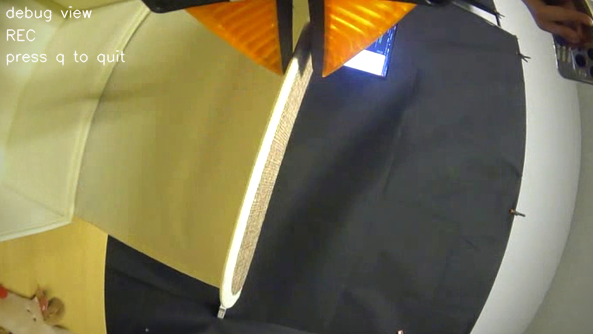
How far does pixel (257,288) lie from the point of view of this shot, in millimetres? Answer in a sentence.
The estimated depth of pixel (257,288) from the camera is 898 mm.

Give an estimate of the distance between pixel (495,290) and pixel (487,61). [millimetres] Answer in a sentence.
From pixel (495,290) to pixel (487,61) it is 1326 mm.

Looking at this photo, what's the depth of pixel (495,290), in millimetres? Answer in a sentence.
Looking through the camera, pixel (495,290) is about 1057 mm away.

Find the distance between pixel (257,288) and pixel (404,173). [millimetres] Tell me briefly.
Straight-line distance, pixel (257,288) to pixel (404,173): 711 mm.

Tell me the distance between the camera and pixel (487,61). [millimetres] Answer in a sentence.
In camera coordinates, pixel (487,61) has a depth of 1070 mm.

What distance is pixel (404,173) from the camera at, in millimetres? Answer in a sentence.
The camera is separated from pixel (404,173) by 990 mm.

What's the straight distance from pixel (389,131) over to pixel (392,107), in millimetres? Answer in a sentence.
Pixel (392,107) lies at a distance from pixel (389,131) of about 111 mm.

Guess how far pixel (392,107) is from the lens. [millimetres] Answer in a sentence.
From the viewpoint of this photo, pixel (392,107) is 1004 mm away.

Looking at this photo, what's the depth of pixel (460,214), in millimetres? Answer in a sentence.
The image puts pixel (460,214) at a depth of 1004 mm.

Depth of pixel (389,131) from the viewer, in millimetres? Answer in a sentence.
Seen from the camera, pixel (389,131) lies at a depth of 994 mm.

